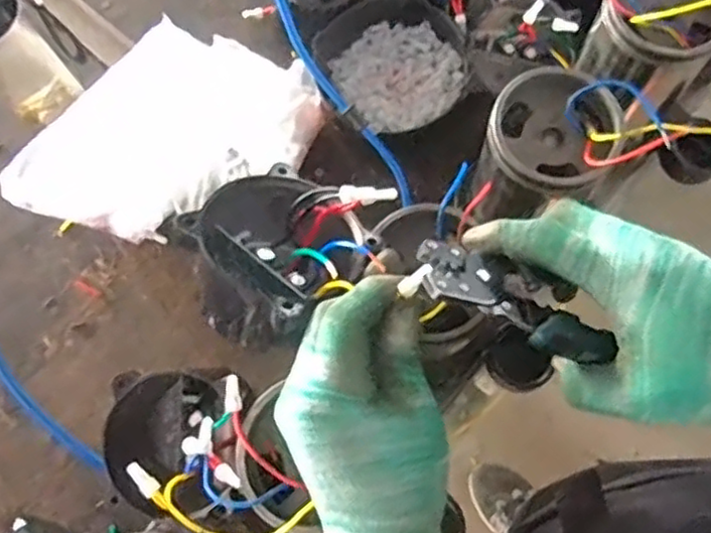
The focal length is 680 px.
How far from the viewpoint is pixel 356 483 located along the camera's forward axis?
0.32 meters

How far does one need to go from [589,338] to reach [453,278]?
0.264 feet

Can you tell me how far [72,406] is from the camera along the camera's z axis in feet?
1.92

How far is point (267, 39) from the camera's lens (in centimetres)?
68.1

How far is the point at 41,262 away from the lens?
630 mm

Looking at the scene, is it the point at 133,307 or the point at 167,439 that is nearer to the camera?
the point at 167,439

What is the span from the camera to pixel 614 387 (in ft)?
1.09

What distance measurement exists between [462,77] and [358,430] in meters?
0.41

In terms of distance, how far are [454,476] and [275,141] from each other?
89.8 cm

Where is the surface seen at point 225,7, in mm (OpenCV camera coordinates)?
(-135, -269, 700)

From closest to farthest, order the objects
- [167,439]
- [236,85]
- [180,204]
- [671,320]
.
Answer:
[671,320], [167,439], [180,204], [236,85]

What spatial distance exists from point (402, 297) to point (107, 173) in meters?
0.38

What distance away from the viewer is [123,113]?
632 millimetres

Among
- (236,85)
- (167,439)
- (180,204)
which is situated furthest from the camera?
(236,85)

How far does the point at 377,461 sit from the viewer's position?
32.1cm

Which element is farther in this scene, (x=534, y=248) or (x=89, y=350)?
(x=89, y=350)

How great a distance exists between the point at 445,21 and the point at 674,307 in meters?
0.41

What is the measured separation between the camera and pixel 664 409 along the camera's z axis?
1.044 ft

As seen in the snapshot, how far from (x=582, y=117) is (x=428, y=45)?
9.06 inches

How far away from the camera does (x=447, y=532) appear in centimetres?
51.4

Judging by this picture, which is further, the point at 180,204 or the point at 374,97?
the point at 374,97

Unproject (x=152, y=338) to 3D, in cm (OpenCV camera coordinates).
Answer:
(-17.3, 6.1, 59.8)

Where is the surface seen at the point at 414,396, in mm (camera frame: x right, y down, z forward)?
(29, 63, 336)
